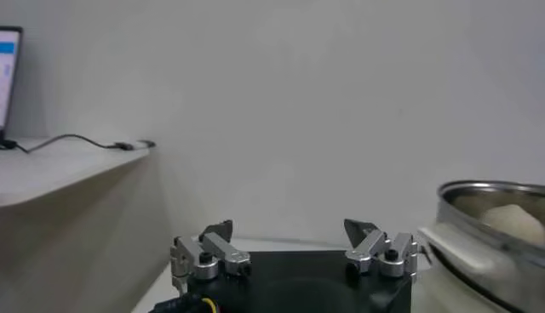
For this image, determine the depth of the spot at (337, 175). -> About 0.629 meters
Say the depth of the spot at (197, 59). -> About 0.605 meters
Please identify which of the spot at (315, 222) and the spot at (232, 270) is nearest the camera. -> The spot at (232, 270)
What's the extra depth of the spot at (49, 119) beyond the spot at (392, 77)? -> About 0.091 meters
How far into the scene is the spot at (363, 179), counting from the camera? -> About 0.626 meters
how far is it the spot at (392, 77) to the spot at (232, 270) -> About 0.549 meters
